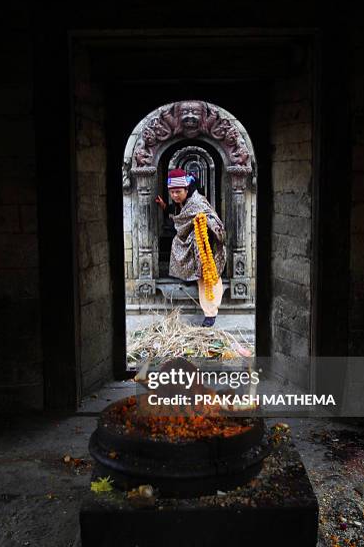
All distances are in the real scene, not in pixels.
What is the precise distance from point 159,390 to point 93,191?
10.1 feet

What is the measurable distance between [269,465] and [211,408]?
0.43 meters

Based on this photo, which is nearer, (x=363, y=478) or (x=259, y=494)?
(x=259, y=494)

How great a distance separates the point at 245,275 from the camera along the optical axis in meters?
11.6

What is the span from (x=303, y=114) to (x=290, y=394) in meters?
2.57

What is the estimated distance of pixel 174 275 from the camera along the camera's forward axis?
10.2m

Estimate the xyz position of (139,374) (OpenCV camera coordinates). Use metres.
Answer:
(-0.24, 0.57, 3.75)

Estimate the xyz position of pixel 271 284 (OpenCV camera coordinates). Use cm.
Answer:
(92, 11, 681)

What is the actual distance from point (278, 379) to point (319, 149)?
2.35 metres

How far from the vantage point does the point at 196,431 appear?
3.34 m

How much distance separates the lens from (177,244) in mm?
10110

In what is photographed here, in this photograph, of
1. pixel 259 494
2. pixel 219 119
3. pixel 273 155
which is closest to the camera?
pixel 259 494

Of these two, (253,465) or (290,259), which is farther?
(290,259)

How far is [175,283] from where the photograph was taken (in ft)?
39.0

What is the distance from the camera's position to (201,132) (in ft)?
37.1

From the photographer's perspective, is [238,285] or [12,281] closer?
[12,281]

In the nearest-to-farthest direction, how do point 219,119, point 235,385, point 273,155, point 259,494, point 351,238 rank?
point 259,494 < point 235,385 < point 351,238 < point 273,155 < point 219,119

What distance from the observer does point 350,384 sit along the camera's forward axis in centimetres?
575

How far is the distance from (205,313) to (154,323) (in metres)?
0.75

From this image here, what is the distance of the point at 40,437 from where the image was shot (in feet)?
17.8

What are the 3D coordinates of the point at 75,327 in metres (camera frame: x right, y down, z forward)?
(-0.93, 0.47, 5.83)

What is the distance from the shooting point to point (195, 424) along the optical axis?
3413 millimetres

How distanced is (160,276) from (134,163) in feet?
6.82
